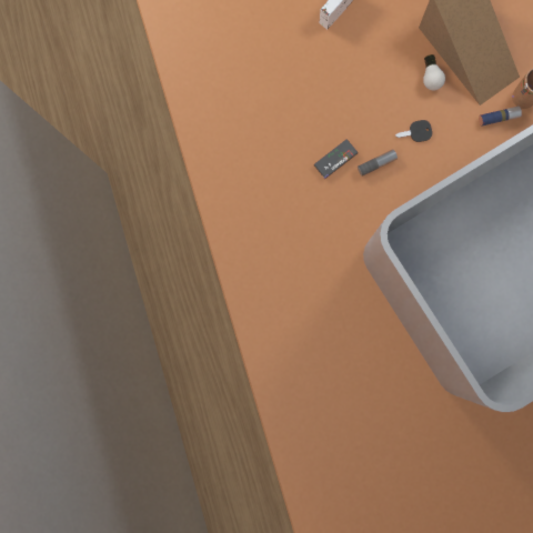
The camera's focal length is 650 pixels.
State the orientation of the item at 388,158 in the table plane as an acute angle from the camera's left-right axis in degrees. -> 26 deg
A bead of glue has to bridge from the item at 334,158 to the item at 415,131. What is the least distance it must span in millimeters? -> 53 mm
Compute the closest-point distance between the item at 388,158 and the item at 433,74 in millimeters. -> 90 mm
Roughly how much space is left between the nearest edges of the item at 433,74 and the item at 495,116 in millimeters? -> 60 mm
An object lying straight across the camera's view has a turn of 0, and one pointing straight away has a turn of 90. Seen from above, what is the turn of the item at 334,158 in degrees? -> 38 deg
